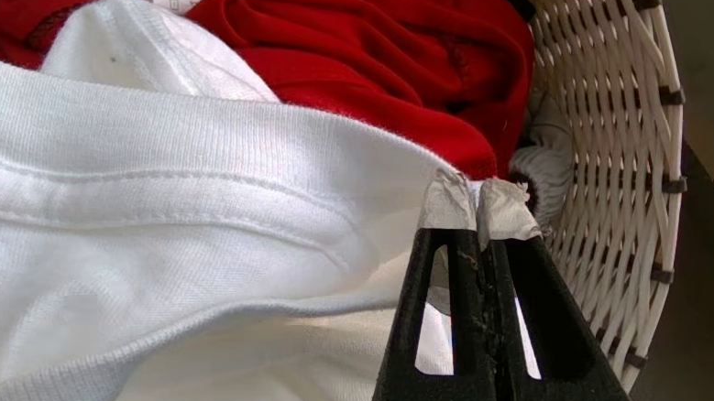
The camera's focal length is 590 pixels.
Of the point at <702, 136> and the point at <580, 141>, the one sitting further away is the point at <702, 136>.
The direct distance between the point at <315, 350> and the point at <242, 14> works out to 101 millimeters.
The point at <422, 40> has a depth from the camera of 230 millimeters.
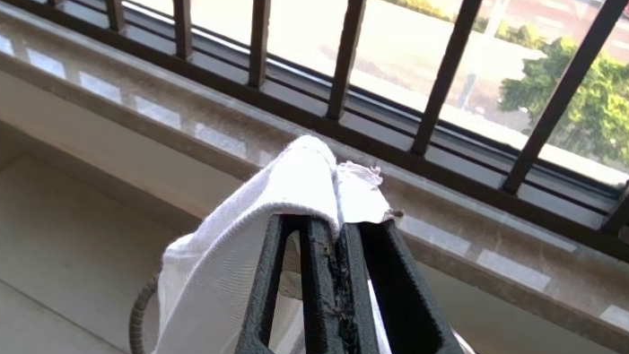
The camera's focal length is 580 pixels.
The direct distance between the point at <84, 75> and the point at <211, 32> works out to 208 millimeters.
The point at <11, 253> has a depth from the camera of 953 millimeters.
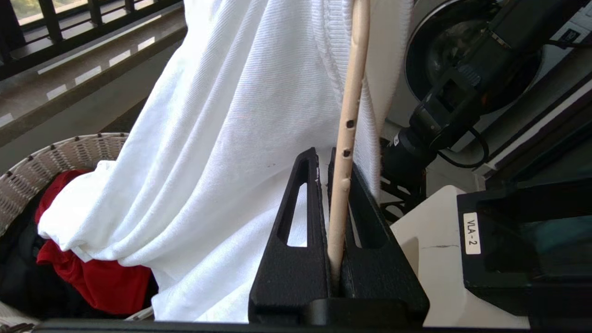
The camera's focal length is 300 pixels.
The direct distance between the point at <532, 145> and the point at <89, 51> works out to 1687 millimeters.
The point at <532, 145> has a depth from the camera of 1320 millimeters.
